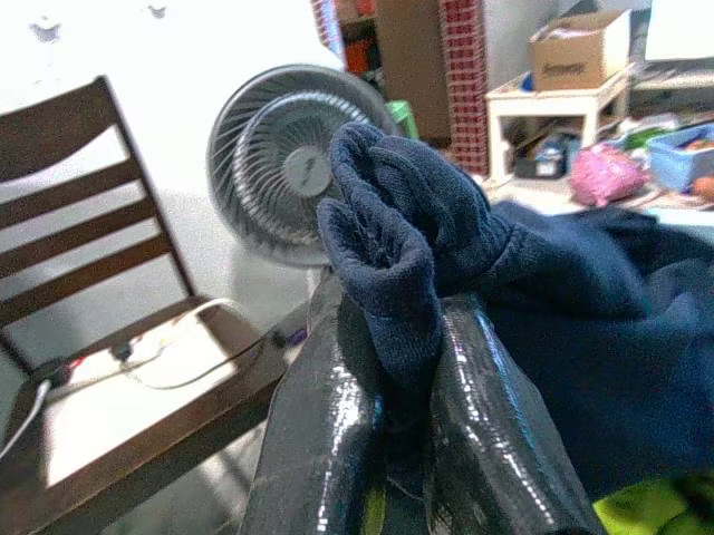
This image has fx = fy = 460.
How far would I have to move to get from the navy garment at pixel (413, 244) to the spot at (134, 37) in a straight line? (Unit: millimeters) about 1091 mm
Report the depth value at the spot at (87, 363). (Unit: millimeters) about 795 mm
does the spot at (123, 64) sit closer to the lens than the navy garment at pixel (413, 244) does no
What's the distance to the spot at (414, 294) from the camera position? (Unit: millimeters) about 61 mm
Going by depth from the camera, is the spot at (134, 37) the nearer one relative to the spot at (77, 492)? no
